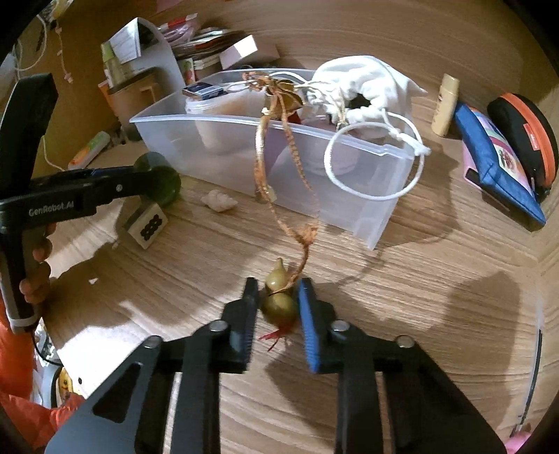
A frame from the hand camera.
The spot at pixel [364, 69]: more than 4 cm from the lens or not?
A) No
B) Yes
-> B
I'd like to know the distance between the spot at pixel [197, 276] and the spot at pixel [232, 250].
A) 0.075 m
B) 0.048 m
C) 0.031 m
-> C
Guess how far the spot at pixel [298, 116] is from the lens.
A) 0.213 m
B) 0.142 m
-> B
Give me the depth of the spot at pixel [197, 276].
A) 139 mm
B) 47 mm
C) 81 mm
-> A
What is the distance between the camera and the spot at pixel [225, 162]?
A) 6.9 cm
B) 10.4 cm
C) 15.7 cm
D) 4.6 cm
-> C
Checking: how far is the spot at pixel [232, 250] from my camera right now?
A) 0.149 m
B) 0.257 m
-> A
